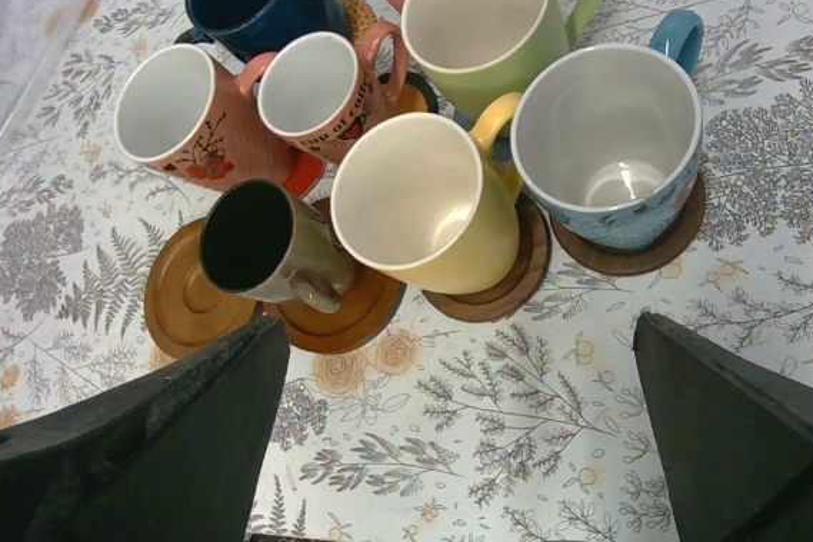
how far left or right do the fingers have to go to be in line with the dark coaster near (329,333)
No need to be exact.
=> Left by 9 centimetres.
How far should I advance the hand so its fingertips are level with the brown wooden coaster near (615,262)? No need to be exact.
=> ~14 centimetres.
Align with the bare wooden coaster near (193,312): left or right?
=> Left.
State the lateral offset of the brown wooden coaster near (615,262) with respect to the gripper tips. No need to be exact.
=> Right by 9 centimetres.
how far do the fingers have to go forward to get to the bare wooden coaster near (193,312)
No need to be exact.
=> ~17 centimetres.
How far ahead along the tool axis is the yellow cup from the TCP? No need to be exact.
=> ~18 centimetres.
